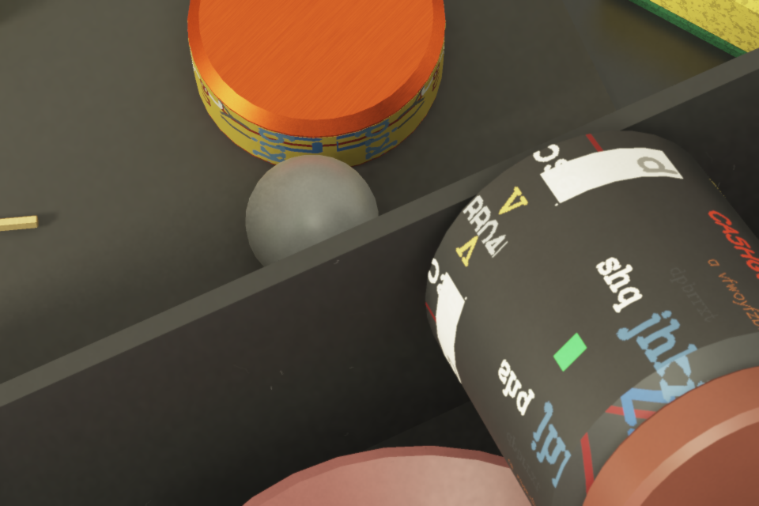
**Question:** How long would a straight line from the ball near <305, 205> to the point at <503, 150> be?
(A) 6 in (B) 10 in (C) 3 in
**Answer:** C

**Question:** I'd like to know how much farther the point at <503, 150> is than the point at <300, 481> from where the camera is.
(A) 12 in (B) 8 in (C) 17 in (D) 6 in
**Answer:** D

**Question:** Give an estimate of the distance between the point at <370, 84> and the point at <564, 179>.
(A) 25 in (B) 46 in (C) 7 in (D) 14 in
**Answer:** C

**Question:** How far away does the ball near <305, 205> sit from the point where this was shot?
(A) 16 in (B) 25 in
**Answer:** B

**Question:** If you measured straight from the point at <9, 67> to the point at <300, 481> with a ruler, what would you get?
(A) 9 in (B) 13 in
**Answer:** A

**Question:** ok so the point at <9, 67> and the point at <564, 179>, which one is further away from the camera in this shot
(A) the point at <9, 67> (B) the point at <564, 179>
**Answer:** A

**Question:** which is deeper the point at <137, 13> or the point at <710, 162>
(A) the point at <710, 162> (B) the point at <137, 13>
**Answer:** B

